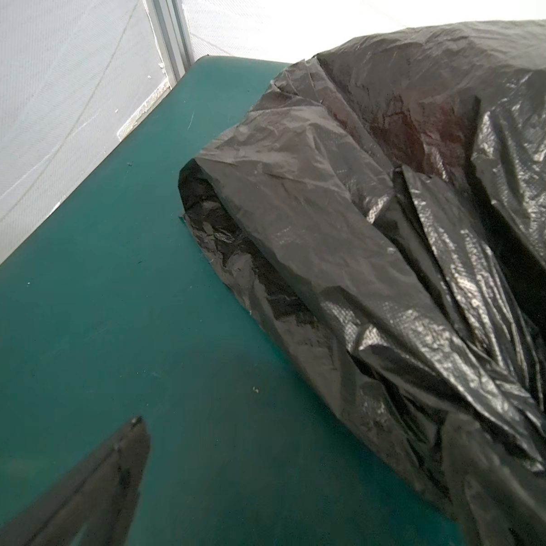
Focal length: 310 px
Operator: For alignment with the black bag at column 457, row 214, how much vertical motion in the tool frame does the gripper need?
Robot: Up by 5.5 centimetres
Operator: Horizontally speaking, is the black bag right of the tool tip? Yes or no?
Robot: Yes
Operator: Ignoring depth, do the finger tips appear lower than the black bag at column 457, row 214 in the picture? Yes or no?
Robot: Yes
